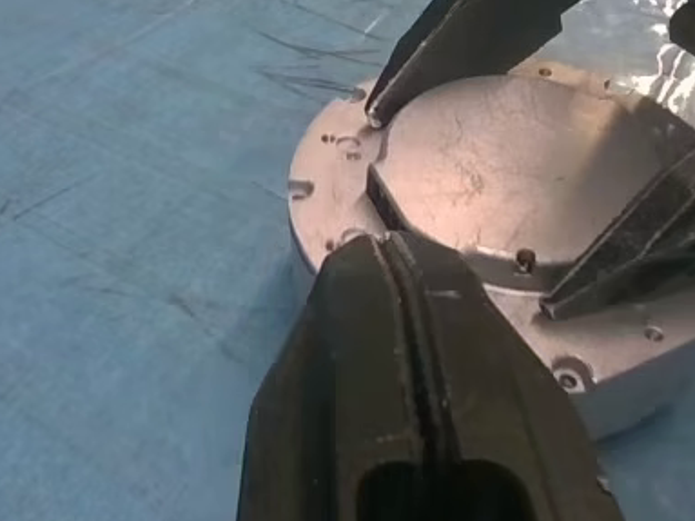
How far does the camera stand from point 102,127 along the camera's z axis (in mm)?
219

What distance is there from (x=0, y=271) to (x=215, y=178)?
6.2cm

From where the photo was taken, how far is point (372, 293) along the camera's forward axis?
3.18 inches

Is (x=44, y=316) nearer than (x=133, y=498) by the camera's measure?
No

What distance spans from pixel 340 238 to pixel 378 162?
1.8 cm

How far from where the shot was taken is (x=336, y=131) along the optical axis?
165 mm

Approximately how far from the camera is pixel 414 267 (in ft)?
0.280

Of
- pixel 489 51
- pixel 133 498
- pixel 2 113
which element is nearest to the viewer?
pixel 133 498

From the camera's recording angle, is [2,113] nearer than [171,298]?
No

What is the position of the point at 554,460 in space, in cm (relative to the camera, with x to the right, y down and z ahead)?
(1.8, 1.7, 6.4)

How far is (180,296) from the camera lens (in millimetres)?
173

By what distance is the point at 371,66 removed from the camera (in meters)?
0.243

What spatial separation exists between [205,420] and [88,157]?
100mm

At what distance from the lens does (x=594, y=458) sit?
65 mm

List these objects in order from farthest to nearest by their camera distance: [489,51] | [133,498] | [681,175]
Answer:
[489,51] → [133,498] → [681,175]

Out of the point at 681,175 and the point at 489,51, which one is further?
the point at 489,51

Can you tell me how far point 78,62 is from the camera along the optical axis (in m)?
0.244

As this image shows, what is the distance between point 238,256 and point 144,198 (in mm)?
36

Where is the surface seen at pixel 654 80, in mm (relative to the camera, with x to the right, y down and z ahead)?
(101, -60, 238)

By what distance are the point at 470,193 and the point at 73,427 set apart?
0.096 meters

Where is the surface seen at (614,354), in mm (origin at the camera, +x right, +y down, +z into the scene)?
(46, 16, 126)

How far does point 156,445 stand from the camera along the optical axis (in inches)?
5.76

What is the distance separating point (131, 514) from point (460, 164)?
0.095m
